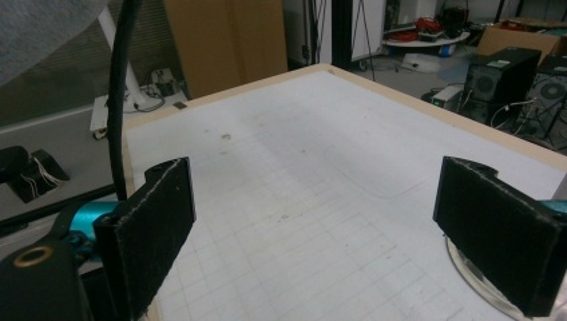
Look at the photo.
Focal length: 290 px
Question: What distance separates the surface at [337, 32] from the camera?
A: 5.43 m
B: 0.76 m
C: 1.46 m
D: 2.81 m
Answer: C: 1.46 m

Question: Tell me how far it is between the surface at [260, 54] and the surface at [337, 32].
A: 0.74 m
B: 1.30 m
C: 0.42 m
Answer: A: 0.74 m

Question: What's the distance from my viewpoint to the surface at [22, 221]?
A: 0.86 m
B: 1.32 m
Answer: B: 1.32 m

